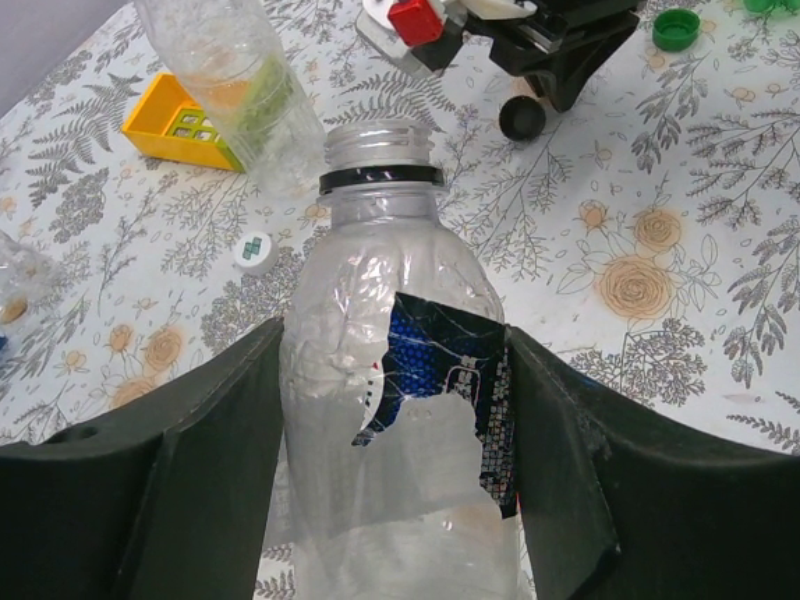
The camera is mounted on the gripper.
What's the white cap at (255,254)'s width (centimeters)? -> approximately 3.0 cm
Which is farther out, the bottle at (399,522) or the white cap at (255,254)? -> the white cap
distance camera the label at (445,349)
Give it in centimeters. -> approximately 10.8 cm
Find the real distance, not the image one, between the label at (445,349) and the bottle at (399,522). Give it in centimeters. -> approximately 3.5 cm
